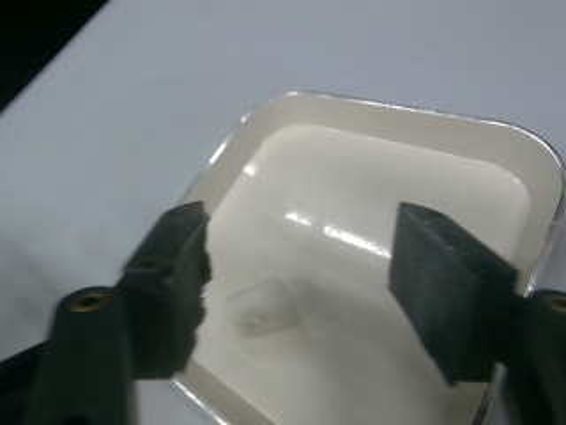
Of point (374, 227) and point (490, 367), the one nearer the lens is point (490, 367).
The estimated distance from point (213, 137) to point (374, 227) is 12.3 cm.
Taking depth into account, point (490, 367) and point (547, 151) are 10.1 cm apart.
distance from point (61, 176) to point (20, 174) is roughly 5.3 cm
